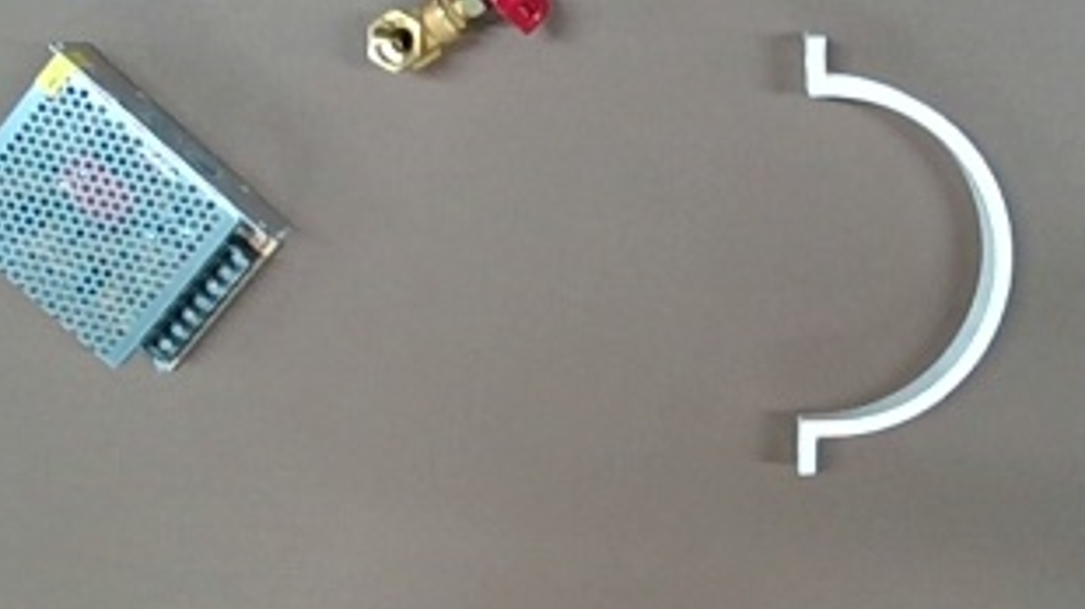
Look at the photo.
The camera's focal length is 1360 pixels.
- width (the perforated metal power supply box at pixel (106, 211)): 12.8 centimetres
